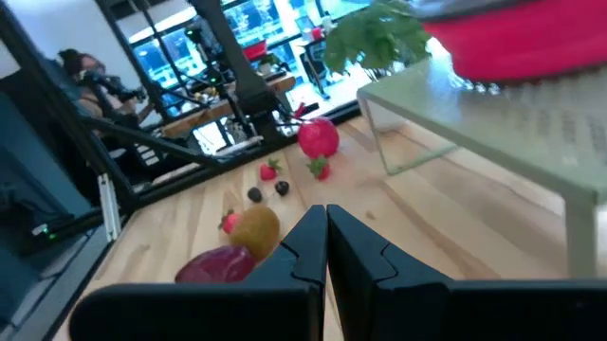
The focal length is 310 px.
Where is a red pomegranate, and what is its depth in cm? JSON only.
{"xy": [317, 134], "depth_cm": 57.2}
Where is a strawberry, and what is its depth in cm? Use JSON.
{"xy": [319, 167], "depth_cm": 51.4}
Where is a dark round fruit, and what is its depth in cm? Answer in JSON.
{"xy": [253, 193], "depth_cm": 53.4}
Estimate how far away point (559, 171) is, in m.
0.148
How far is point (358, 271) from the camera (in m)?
0.068
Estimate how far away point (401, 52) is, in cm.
46.8
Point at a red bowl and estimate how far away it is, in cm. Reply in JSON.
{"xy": [534, 39], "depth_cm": 20.2}
